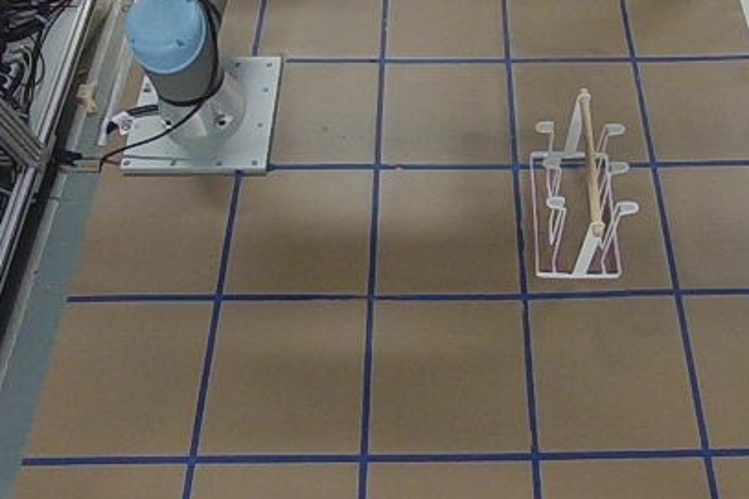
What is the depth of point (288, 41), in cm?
131.5
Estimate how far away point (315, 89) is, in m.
1.266
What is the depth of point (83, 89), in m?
2.259
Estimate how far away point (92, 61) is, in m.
2.327
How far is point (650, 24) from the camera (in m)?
1.343
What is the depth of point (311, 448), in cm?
95.2
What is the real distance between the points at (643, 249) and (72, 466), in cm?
89.9
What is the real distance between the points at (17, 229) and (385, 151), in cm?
130.6
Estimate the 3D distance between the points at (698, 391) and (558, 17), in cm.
75.0
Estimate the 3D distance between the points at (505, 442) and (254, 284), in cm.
45.3
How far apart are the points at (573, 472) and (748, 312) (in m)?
0.369
